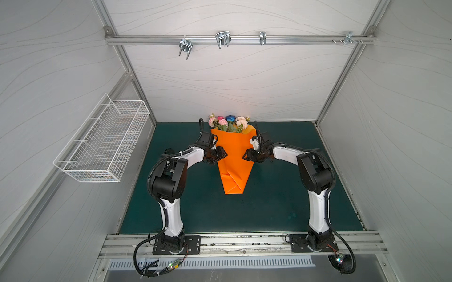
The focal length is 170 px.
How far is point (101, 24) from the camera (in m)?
0.761
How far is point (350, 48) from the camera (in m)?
0.893
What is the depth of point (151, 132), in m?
1.230
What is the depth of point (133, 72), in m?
0.948
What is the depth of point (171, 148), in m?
1.073
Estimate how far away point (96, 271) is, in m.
0.702
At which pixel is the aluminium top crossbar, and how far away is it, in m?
(111, 40), 0.791 m
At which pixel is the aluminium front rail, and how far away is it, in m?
(114, 245), 0.763 m
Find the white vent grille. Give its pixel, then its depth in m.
(174, 264), 0.694 m
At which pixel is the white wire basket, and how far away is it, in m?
(102, 150), 0.696 m
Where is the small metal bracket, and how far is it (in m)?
(262, 38), 0.803 m
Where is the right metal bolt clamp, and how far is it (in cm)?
(348, 37), 78.4 cm
